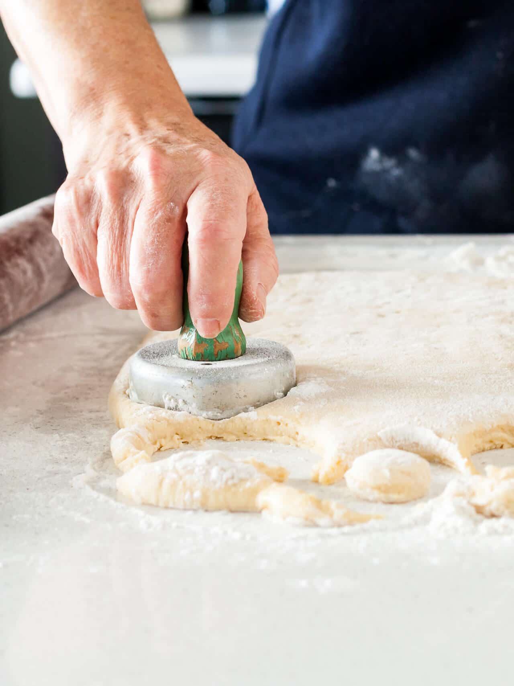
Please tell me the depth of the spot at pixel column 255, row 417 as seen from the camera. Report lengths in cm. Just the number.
55.6

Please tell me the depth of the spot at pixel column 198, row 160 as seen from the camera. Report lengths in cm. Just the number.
57.2

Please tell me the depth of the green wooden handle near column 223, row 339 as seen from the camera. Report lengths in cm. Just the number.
57.1

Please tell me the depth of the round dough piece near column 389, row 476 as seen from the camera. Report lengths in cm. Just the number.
49.0

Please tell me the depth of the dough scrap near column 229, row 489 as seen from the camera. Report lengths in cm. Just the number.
49.0

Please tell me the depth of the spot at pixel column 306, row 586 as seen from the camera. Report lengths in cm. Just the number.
44.1

